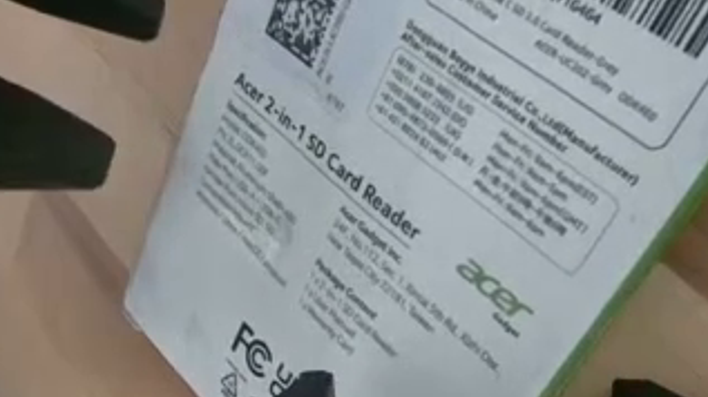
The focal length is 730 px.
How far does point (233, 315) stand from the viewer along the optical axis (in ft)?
0.467

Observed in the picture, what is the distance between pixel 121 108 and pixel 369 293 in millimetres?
92

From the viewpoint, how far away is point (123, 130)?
18.0 cm

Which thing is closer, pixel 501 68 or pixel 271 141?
pixel 501 68

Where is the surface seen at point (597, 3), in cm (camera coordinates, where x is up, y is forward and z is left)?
(2.5, 9.2, -3.1)

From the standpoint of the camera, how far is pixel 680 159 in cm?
8.5

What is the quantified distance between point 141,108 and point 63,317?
71 mm

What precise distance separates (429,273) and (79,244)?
0.402 ft

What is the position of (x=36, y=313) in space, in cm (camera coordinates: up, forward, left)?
(-3.4, 21.7, 9.3)

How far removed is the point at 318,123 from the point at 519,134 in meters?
0.039

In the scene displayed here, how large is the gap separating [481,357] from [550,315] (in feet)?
0.044

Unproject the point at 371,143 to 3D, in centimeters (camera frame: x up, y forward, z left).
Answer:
(0.9, 11.8, -0.3)

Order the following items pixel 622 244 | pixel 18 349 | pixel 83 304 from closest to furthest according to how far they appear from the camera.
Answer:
pixel 622 244 < pixel 83 304 < pixel 18 349

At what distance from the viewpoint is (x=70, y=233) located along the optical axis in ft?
0.659

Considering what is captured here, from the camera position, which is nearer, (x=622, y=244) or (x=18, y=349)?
(x=622, y=244)

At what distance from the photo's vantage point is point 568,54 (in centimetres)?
9.5

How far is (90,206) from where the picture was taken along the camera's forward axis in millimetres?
193

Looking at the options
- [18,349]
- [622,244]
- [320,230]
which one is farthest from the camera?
[18,349]

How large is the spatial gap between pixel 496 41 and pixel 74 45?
0.129 meters

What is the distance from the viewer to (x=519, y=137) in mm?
99

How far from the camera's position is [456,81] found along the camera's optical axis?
106 mm

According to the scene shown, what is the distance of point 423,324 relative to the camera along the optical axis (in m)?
0.111

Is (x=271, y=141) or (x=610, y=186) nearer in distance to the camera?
(x=610, y=186)
